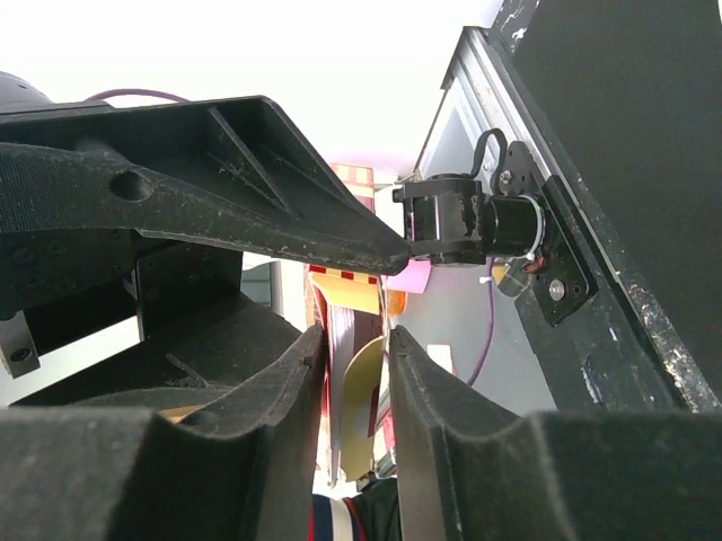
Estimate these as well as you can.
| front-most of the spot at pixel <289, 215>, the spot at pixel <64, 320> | spot at pixel <289, 215> |
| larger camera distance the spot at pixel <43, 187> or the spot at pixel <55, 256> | spot at pixel <55, 256> |
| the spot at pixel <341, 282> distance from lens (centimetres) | 13.7 |
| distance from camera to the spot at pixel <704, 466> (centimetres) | 3.1 |
